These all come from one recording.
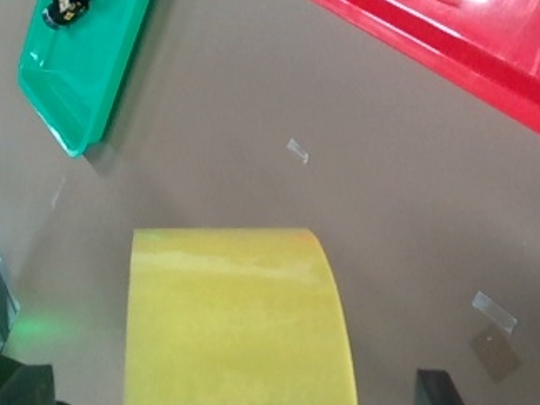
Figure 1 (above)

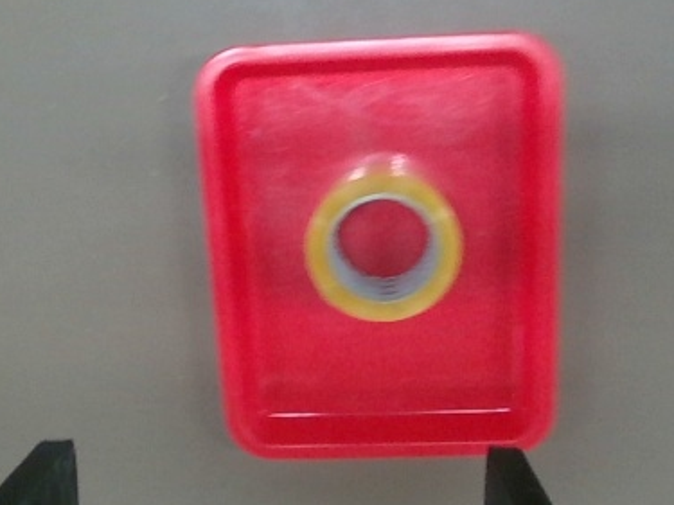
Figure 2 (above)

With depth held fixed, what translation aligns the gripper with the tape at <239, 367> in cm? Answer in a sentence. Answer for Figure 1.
The horizontal and vertical correction to target the tape at <239, 367> is 0.0 centimeters to the left and 1.0 centimeters up.
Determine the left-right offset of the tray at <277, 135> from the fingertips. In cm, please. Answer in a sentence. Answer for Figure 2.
Relative to the jaws, the side-to-side position of the tray at <277, 135> is 2.9 centimeters to the left.
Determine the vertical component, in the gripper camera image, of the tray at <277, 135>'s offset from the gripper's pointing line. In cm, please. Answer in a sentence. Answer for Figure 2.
In the gripper's frame, the tray at <277, 135> sits relative to its pointing line, up or down, at 7.3 centimeters up.
